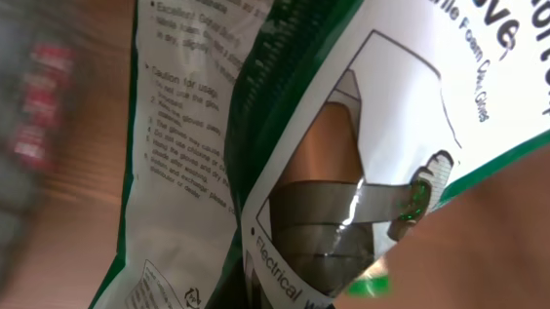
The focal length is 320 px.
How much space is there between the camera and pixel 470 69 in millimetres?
70

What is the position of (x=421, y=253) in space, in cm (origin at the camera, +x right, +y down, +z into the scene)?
(24.8, 16.9, 53.7)

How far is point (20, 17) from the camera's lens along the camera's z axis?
407mm

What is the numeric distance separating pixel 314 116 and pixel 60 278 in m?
0.40

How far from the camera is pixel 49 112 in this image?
37.1 centimetres

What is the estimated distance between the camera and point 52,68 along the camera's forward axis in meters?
0.39

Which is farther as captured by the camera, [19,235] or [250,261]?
[19,235]

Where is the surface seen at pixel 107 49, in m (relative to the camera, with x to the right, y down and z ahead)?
(-0.238, -0.150, 0.445)

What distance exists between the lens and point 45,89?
0.38 meters

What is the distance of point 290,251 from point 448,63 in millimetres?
53

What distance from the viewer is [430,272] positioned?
53.3 cm

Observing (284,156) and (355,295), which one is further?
(355,295)

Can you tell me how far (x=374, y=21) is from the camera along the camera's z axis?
67 mm

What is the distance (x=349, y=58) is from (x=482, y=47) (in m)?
0.03

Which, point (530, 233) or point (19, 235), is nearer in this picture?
point (19, 235)

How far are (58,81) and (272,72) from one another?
1.364 ft

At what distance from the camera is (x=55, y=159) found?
38.0 cm
